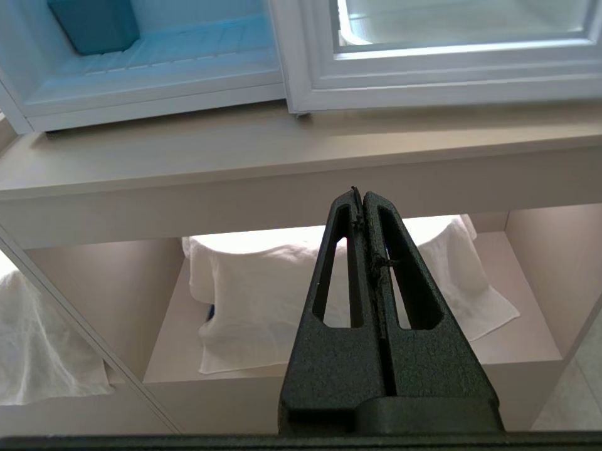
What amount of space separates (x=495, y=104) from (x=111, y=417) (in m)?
1.008

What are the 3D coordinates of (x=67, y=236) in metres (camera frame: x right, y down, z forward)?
(-0.298, 0.014, 0.541)

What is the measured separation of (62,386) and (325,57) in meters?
0.835

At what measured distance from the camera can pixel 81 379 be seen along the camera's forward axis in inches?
33.26

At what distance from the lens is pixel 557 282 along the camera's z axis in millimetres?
734

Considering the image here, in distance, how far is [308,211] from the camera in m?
0.490

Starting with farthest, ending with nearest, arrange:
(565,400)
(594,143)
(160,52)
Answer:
(565,400)
(160,52)
(594,143)

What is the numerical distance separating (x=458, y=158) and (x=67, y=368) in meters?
0.834

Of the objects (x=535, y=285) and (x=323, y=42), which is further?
(x=535, y=285)

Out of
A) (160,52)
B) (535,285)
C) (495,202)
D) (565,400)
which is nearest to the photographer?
(495,202)

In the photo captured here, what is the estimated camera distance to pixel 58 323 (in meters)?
0.827

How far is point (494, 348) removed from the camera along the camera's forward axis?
0.775m

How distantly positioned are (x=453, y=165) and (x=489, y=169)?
1.64 inches

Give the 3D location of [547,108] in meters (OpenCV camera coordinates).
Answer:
(0.282, -0.134, 0.446)

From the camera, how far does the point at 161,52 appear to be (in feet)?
1.920

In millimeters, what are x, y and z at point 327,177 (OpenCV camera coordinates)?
(30, -53, 454)

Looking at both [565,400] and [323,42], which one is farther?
[565,400]

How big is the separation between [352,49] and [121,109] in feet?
0.982

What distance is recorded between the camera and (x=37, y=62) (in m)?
0.551

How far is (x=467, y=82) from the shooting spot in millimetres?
432

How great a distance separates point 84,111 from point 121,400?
64.2 cm

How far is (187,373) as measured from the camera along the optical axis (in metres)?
0.845

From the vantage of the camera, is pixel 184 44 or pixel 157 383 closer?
pixel 184 44
